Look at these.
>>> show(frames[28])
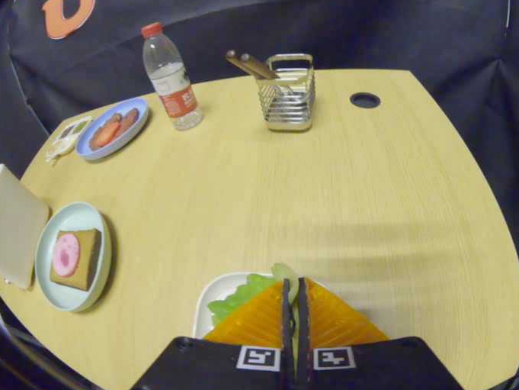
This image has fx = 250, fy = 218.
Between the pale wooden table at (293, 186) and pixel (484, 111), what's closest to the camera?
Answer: I'd say the pale wooden table at (293, 186).
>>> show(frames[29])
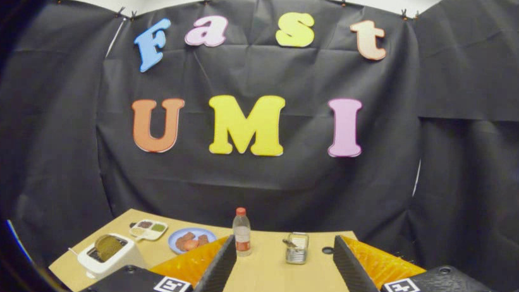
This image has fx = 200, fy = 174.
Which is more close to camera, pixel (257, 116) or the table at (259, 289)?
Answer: Closer: the table at (259, 289)
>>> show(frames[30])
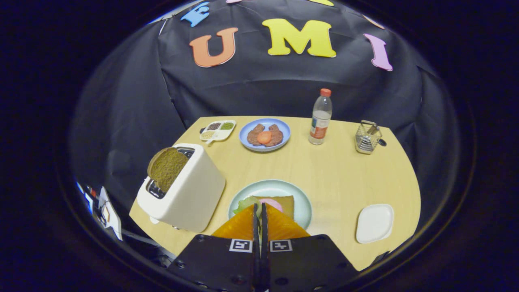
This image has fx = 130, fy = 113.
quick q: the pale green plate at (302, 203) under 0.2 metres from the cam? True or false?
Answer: False.
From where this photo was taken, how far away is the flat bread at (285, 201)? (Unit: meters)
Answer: Roughly 0.294 metres.
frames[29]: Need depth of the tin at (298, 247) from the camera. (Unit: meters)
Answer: It's about 0.602 metres away.
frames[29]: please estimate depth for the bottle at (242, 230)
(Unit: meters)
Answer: 0.620 metres.
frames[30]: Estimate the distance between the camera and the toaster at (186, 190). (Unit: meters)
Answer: Close to 0.206 metres.
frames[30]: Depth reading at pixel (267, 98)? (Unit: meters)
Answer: Approximately 0.697 metres.
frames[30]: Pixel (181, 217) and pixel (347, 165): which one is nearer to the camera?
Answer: Pixel (181, 217) is nearer the lens.
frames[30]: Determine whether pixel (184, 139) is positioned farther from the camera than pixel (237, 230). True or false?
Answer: True.
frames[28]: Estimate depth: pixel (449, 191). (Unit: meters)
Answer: 0.237 metres.
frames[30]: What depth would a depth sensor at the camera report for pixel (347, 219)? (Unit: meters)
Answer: Depth: 0.231 metres.
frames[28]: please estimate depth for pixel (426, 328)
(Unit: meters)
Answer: Roughly 0.151 metres from the viewpoint.
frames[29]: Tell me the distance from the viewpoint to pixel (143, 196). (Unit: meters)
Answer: About 0.968 metres.
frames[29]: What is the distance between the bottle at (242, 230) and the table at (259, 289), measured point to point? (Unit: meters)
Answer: Around 0.238 metres.
